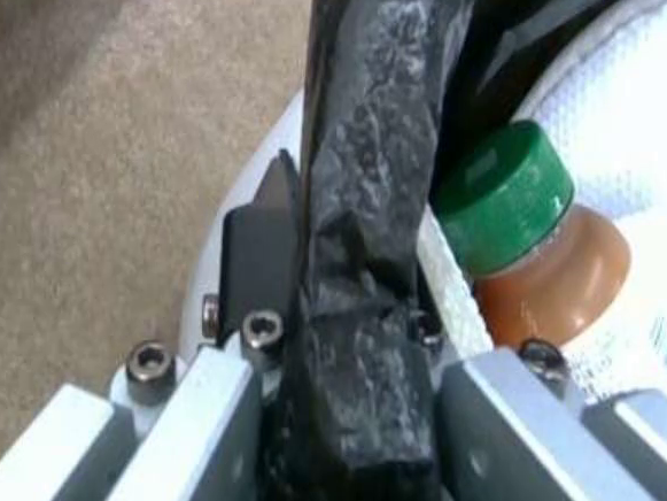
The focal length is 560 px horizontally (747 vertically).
In camera coordinates, the surface at <155, 206> has a depth of 47.4 cm.
From the surface at <264, 21> to the surface at <41, 130> it is 25.7 cm.
For the surface at <264, 21> versus the surface at <40, 307>, the deeper object is the surface at <264, 21>.
Looking through the camera, the surface at <156, 195> is about 47.7 cm away.
Comparing the surface at <204, 30> and the surface at <134, 315>, the more distant object is the surface at <204, 30>.
Relative to the camera, the surface at <41, 130> sits at a depth of 44.6 cm.
The 3D distance between the surface at <156, 195> and the surface at <155, 206> comes to 0.8 cm.
